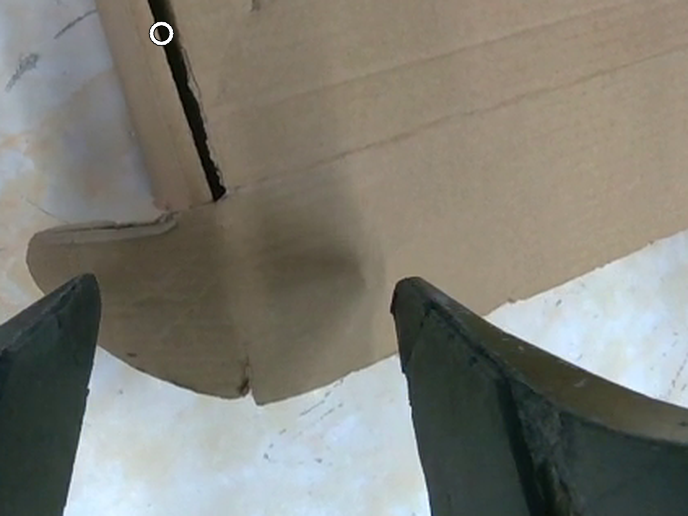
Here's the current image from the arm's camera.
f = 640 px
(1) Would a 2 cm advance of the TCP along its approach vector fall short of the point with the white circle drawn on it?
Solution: yes
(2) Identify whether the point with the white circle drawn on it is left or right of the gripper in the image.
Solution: Left, I think.
